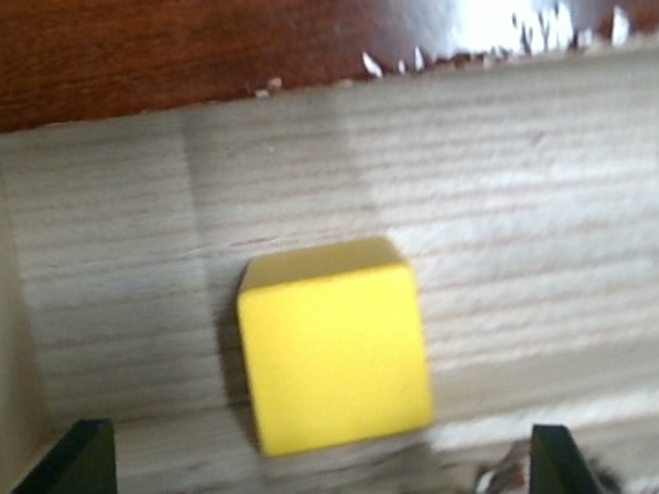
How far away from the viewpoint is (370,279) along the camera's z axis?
0.659ft

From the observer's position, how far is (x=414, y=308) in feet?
0.67

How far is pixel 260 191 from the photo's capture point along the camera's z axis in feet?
0.79

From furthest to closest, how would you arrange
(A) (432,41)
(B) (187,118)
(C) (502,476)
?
(B) (187,118), (C) (502,476), (A) (432,41)

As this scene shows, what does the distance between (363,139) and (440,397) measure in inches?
3.52

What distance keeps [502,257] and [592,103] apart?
0.06m

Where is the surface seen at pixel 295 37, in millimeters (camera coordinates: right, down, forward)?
(-7, -45, 149)

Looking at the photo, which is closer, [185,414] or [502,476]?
[502,476]

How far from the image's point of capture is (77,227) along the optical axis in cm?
24.1

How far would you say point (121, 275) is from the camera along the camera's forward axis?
0.24 m

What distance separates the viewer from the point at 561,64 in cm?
23.7

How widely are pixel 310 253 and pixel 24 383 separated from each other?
0.326 ft

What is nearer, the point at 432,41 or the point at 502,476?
the point at 432,41

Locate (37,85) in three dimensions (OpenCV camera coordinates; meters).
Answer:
(-0.061, -0.034, 0.150)

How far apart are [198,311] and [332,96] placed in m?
0.09

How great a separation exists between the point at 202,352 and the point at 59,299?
0.166ft

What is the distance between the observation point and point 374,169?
241 mm

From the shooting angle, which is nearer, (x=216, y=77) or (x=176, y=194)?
(x=216, y=77)

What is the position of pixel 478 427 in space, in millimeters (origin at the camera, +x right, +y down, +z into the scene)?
(45, 54, 216)

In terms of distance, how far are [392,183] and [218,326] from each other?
7.7 cm

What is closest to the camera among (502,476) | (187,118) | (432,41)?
(432,41)

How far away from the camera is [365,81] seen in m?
0.15

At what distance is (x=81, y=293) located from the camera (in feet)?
0.80
